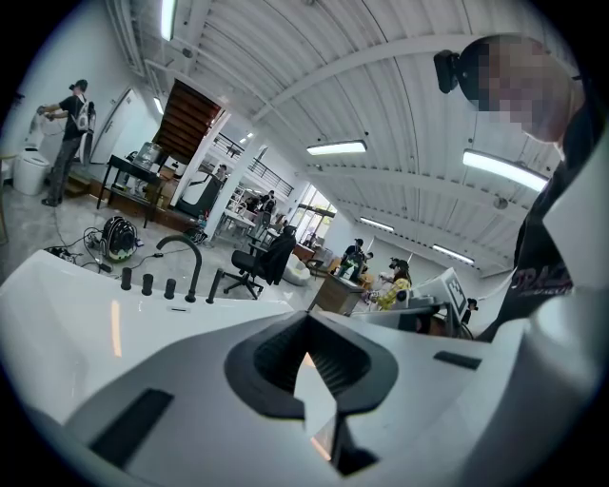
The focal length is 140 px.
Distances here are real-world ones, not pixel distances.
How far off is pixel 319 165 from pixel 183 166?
3.041m

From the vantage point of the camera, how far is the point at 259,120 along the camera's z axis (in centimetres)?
231.2

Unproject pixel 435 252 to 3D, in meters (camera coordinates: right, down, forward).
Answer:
(3.992, 0.334, 3.557)

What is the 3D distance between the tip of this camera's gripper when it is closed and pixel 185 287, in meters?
1.761

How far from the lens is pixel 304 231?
4977mm

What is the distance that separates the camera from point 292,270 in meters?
3.096

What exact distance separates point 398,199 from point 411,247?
6.792 ft

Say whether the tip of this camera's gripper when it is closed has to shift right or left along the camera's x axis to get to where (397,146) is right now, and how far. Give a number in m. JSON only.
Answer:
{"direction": "right", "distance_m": 1.231}

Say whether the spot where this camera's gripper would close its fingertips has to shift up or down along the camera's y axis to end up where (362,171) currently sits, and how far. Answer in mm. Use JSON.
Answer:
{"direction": "up", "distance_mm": 1416}

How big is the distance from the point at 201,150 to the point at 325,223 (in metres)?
3.991

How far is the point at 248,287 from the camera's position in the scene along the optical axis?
1.762m

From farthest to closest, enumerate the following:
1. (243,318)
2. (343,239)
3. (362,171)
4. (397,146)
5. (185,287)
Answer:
(343,239) > (362,171) > (397,146) > (185,287) > (243,318)

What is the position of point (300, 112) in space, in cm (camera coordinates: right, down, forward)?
(-11.3, -206.7, 180.9)

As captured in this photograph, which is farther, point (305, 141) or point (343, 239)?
point (343, 239)

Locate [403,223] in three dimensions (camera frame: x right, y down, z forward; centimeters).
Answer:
(266.9, -52.2, 348.2)

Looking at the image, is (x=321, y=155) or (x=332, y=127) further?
(x=321, y=155)

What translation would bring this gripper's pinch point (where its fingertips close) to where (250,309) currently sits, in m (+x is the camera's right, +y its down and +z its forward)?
(-0.324, 0.326, 0.611)

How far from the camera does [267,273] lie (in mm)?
1664

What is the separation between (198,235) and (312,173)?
2.942 metres

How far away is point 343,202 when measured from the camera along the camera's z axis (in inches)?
179.92

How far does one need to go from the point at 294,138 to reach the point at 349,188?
1.895 meters

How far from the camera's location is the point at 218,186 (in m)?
2.739

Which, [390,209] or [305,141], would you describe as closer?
[305,141]

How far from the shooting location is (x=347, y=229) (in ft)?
15.764

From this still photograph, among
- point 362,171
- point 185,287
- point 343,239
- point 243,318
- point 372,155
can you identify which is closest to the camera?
point 243,318

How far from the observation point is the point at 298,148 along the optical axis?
2974mm

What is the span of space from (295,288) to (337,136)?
9.699 feet
